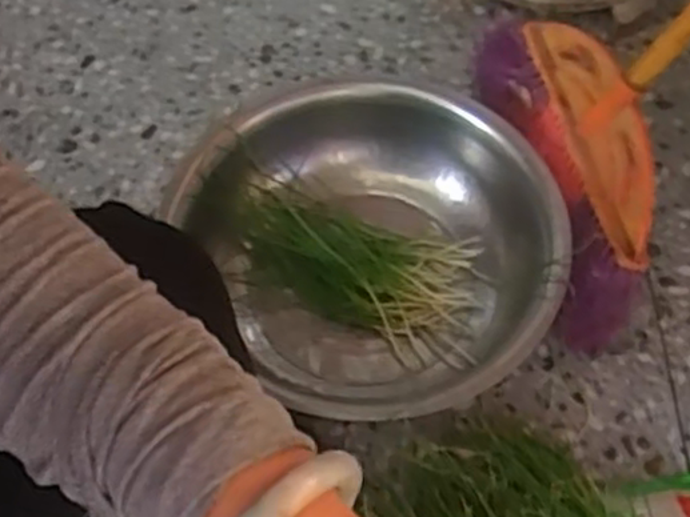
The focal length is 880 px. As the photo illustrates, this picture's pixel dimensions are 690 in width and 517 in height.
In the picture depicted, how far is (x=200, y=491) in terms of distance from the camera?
258mm

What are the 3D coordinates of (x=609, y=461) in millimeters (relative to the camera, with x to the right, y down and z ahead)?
(221, 171, 734)

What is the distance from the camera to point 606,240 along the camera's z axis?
726 millimetres

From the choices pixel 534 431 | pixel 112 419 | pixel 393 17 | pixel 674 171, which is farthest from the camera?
pixel 393 17

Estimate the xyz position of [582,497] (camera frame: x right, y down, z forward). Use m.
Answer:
(0.177, 0.178, 0.651)

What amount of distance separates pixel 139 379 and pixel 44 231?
67 millimetres

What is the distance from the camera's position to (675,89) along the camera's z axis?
0.91 meters

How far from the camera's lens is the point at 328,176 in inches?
33.47

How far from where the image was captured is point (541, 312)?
2.291ft

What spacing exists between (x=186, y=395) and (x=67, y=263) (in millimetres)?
64

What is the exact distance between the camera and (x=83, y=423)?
0.27 m

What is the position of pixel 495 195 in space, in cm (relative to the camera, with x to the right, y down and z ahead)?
(13.9, -5.8, 80.5)

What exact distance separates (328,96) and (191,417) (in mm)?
590

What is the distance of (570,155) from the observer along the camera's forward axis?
78.1 cm

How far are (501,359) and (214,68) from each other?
478 mm

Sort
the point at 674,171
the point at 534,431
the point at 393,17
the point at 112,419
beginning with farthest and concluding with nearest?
1. the point at 393,17
2. the point at 674,171
3. the point at 534,431
4. the point at 112,419

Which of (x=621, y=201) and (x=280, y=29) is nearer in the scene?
(x=621, y=201)

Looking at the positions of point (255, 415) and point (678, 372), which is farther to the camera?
point (678, 372)

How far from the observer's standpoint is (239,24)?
3.223 ft

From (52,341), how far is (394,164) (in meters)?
0.58

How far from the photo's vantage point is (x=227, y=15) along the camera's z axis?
3.233 ft

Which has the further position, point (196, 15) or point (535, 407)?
point (196, 15)

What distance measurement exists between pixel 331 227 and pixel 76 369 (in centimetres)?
57.1
